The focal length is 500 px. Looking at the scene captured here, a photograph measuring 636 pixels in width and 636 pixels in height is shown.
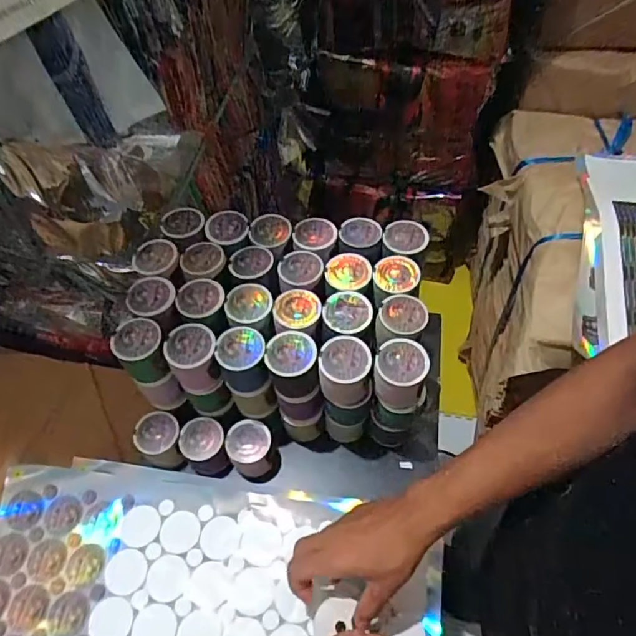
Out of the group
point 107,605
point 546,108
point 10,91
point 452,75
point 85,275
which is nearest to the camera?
point 10,91

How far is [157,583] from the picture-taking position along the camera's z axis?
0.595 meters

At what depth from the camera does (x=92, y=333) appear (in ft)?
2.923

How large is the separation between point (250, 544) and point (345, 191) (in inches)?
42.37

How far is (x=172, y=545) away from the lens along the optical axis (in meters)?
0.618

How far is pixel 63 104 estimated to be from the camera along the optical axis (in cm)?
48.7

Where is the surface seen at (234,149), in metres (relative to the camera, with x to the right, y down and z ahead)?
(-0.163, -0.327, 0.975)

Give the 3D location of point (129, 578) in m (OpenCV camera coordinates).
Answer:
(-0.225, 0.312, 0.599)

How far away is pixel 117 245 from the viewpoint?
680 millimetres

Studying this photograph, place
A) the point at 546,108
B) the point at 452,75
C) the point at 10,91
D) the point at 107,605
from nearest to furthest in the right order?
the point at 10,91 → the point at 107,605 → the point at 452,75 → the point at 546,108

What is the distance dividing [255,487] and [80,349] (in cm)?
47.9

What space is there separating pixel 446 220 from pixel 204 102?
2.788ft

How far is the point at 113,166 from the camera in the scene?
23.11 inches

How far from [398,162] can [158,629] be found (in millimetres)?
1170

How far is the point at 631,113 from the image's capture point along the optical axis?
1252 millimetres

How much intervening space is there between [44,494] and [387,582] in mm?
457

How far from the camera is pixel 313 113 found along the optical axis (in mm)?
1174

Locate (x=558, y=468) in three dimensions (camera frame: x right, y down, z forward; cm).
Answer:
(19.9, 12.4, 41.4)

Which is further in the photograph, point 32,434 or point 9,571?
point 32,434

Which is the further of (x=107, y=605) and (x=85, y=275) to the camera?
(x=85, y=275)

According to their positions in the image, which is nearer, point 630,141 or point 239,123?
point 239,123

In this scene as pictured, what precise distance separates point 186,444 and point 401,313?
1.018 ft

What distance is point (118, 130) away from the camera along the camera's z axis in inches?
20.73
